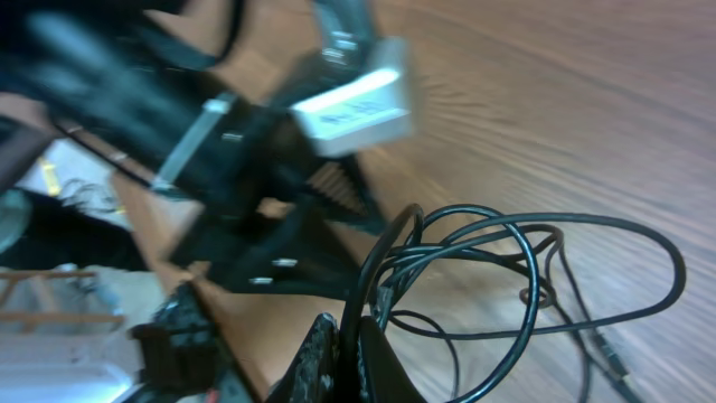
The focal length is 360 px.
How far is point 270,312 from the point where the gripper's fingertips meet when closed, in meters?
0.462

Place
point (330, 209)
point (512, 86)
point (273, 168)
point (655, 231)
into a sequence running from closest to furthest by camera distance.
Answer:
1. point (273, 168)
2. point (330, 209)
3. point (655, 231)
4. point (512, 86)

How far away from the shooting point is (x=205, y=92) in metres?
0.156

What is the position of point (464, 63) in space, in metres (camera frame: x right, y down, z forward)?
(0.153, -0.190, 0.503)

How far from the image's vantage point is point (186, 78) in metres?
0.153

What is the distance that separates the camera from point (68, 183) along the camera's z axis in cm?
270.8

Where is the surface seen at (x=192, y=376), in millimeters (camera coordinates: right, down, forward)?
(-201, 220, 447)

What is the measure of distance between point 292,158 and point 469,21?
46.3cm

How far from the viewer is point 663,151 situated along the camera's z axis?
37.0cm

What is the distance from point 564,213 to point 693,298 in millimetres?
126

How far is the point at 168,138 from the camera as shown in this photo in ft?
0.491

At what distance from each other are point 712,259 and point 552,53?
280mm

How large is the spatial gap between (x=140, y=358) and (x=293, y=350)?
7.23 inches

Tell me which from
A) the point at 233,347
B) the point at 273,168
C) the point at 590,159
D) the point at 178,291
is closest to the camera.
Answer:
the point at 273,168

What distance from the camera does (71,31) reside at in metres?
0.134

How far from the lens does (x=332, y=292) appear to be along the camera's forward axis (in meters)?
0.193

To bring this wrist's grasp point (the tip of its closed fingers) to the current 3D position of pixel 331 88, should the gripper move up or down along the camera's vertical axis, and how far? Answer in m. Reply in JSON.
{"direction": "up", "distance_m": 0.074}

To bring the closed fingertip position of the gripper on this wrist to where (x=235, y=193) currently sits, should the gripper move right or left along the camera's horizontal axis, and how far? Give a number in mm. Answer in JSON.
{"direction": "left", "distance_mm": 52}

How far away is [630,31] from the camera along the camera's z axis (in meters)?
0.419

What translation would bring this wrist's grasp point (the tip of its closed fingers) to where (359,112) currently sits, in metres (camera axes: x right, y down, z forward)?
(0.002, -0.066, 0.036)

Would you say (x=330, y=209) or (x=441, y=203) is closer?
(x=330, y=209)

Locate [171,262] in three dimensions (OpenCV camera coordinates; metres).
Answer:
(-0.081, 0.028, 0.160)

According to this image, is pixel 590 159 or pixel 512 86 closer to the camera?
pixel 590 159

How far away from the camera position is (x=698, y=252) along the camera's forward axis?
334 mm

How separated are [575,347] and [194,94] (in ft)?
1.302

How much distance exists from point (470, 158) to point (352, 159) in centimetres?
29.1
